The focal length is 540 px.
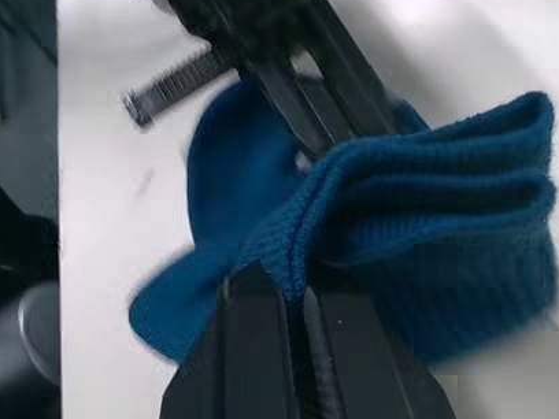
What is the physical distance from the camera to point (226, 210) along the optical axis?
174 mm

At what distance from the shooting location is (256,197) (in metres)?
0.173

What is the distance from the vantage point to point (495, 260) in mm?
116

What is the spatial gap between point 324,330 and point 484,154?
49 millimetres

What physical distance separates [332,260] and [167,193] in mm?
134

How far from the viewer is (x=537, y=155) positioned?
106mm

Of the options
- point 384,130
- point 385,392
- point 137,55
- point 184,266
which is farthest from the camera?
point 137,55

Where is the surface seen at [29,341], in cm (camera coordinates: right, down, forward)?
(-15.9, 8.4, 32.7)

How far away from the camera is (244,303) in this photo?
75mm

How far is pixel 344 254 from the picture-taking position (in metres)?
0.092

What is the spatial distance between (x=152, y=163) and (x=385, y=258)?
0.150m

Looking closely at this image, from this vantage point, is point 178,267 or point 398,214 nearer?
point 398,214

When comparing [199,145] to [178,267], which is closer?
[178,267]

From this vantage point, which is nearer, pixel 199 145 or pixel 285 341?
pixel 285 341

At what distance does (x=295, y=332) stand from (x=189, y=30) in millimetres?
131

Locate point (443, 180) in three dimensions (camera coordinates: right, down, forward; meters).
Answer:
(0.029, -0.005, 0.098)

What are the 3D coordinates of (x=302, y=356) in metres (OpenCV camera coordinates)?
(0.003, 0.021, 0.076)

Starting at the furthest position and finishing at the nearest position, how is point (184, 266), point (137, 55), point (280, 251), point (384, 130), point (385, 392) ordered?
point (137, 55), point (384, 130), point (184, 266), point (280, 251), point (385, 392)

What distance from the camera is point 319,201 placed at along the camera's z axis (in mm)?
89

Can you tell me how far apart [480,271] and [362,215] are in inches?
1.45

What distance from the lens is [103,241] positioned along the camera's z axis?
8.32 inches

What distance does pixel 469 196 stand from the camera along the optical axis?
0.100 meters
